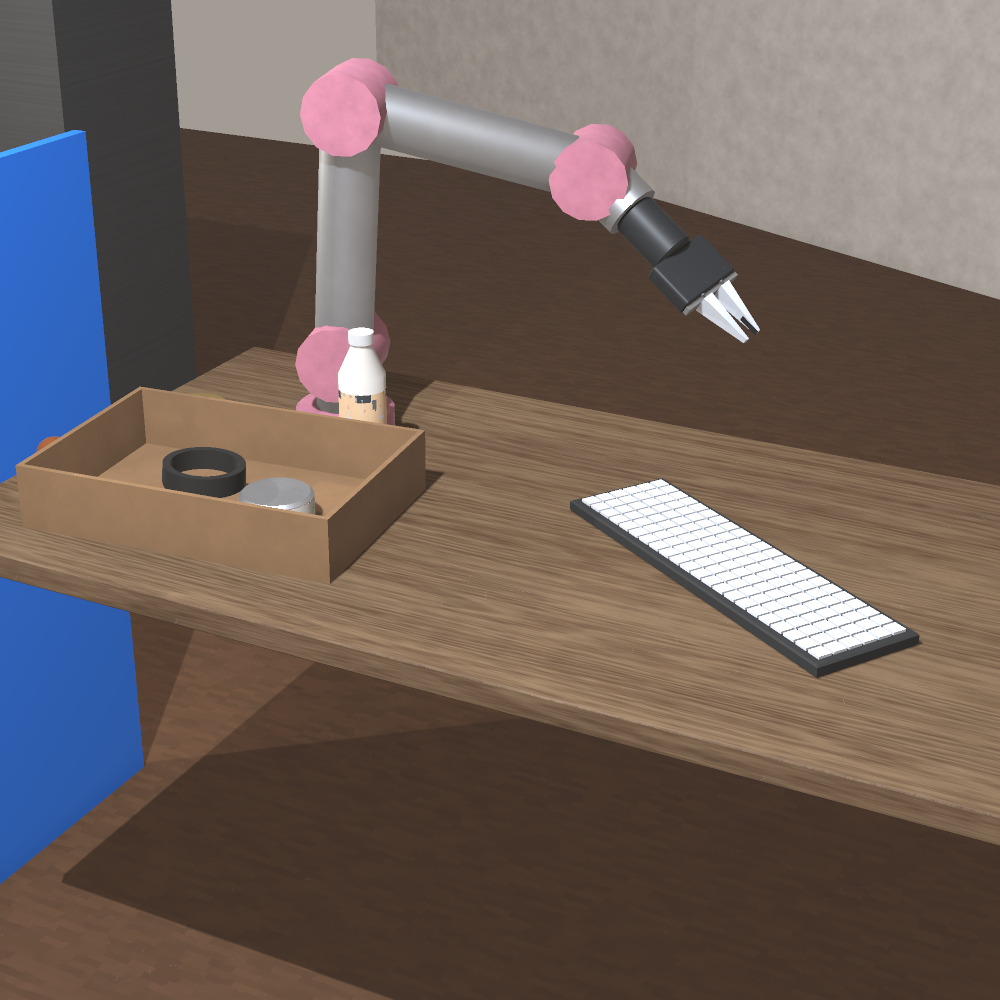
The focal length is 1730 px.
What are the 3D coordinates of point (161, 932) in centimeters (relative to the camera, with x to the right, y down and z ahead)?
(-49.8, 63.7, 255.2)

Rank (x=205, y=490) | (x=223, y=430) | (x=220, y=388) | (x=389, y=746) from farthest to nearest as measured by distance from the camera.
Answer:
(x=389, y=746) > (x=220, y=388) > (x=223, y=430) > (x=205, y=490)

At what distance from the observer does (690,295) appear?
205.0 centimetres

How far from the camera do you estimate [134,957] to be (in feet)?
8.21

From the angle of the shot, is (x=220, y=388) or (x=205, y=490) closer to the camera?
(x=205, y=490)

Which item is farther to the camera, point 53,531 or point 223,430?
point 223,430

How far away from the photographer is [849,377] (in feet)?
15.33

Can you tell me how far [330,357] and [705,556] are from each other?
551 millimetres

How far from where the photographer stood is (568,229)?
5.96 meters

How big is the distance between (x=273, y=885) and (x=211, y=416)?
0.89m

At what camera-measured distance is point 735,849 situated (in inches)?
108.19

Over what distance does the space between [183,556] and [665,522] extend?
1.739ft

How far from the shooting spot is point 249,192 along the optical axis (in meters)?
6.37

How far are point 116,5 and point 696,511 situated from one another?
1765 millimetres

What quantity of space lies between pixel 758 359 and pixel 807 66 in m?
1.35

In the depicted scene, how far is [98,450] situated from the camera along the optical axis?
205.3cm

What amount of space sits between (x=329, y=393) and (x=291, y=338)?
9.288ft

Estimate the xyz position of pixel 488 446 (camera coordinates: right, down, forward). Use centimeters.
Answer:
(-1.4, -6.7, 216.1)

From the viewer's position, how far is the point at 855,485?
2063 millimetres

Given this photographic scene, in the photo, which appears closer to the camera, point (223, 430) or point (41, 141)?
point (223, 430)

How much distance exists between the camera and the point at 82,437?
2.02 meters

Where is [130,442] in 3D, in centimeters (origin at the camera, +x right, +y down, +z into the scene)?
(-45.2, -7.0, 211.9)

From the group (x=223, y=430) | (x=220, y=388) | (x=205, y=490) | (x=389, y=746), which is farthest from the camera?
(x=389, y=746)
